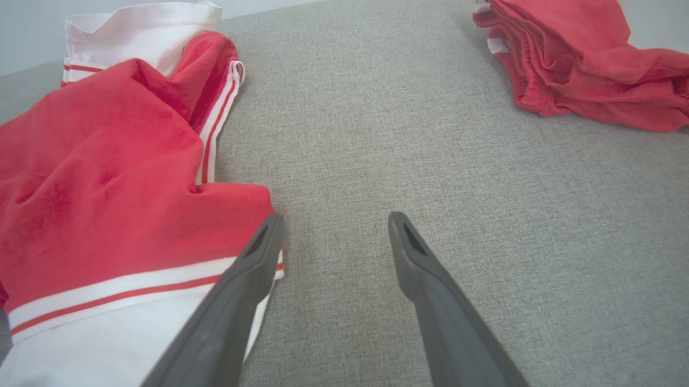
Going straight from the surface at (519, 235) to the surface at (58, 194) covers 28cm.
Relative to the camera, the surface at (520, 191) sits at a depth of 16cm.
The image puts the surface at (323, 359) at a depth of 13cm.
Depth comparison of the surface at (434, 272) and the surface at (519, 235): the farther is the surface at (519, 235).
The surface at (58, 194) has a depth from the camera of 15cm.
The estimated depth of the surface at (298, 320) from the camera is 14cm.
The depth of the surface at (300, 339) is 13cm.
